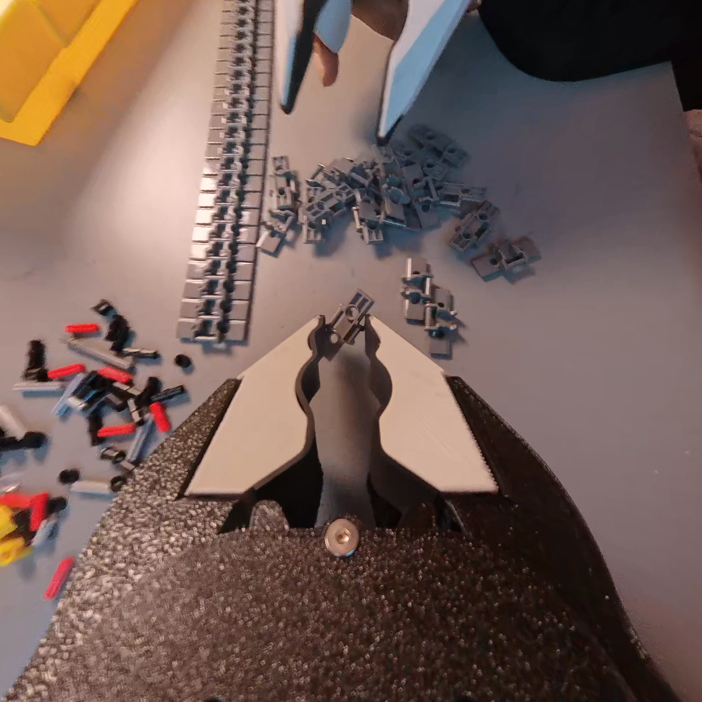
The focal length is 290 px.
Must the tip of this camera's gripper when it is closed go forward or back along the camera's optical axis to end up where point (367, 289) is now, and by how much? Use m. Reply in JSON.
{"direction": "forward", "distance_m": 0.018}

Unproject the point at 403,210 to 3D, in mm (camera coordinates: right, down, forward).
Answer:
(31, -83, 175)

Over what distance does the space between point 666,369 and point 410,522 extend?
0.614 feet

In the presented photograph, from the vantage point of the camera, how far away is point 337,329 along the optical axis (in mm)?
146

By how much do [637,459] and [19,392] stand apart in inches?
12.78

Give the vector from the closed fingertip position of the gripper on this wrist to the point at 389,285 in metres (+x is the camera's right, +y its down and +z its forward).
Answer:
(0.022, -0.024, 0.019)

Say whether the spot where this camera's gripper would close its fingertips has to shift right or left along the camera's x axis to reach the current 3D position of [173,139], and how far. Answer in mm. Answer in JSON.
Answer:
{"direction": "left", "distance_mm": 118}

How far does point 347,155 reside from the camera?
191 millimetres

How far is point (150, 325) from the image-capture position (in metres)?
0.17

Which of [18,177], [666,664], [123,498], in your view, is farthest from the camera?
[18,177]

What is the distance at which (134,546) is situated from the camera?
0.05 meters

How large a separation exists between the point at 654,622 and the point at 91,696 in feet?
0.68

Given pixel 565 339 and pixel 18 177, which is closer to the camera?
pixel 565 339

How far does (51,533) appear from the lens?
5.65 inches

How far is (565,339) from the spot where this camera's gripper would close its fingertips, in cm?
11.9

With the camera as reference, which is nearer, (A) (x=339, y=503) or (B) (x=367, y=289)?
(A) (x=339, y=503)

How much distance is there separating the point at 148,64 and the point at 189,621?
319 millimetres

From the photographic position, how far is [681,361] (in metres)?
0.16

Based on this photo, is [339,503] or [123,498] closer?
[123,498]

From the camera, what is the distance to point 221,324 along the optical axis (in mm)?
163

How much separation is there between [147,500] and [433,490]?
6.0 cm

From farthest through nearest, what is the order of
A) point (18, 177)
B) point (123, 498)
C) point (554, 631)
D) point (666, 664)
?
1. point (18, 177)
2. point (666, 664)
3. point (123, 498)
4. point (554, 631)

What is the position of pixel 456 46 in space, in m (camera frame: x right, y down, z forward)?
(0.075, -0.218, 0.211)

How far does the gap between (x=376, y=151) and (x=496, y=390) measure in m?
0.16

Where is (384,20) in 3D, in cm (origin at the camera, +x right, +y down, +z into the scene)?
(2.0, -19.8, 17.6)

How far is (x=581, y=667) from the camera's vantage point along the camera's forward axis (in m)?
0.04

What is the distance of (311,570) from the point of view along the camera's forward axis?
1.88 inches
